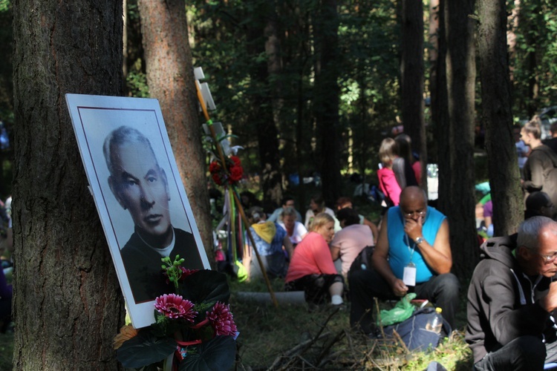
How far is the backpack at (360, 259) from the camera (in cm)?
622.1
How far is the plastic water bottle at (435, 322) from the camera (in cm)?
509.8
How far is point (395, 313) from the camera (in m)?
5.277
